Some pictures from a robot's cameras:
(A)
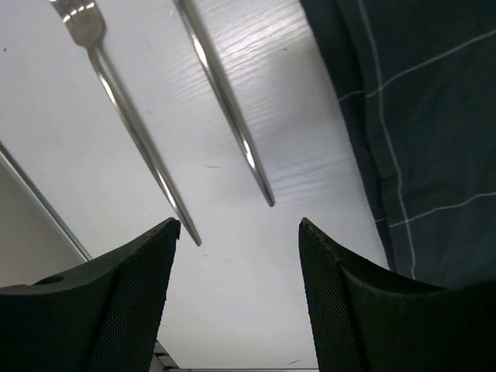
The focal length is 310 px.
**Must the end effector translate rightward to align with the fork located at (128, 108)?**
nope

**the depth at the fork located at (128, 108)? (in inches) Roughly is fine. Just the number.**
8

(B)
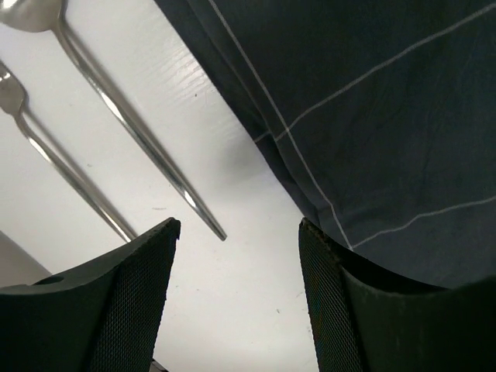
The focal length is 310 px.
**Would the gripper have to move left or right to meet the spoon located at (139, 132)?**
left

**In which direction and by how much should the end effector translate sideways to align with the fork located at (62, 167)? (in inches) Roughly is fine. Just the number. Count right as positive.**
-5

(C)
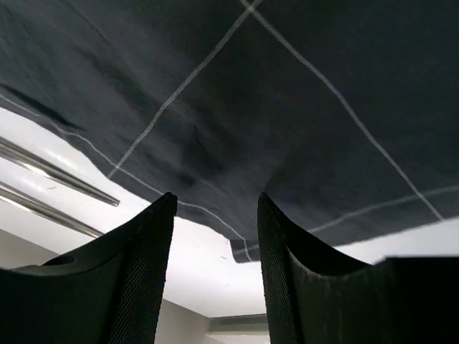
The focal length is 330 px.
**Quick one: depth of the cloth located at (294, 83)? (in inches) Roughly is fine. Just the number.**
4

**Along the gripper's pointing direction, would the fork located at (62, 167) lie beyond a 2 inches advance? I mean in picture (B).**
yep

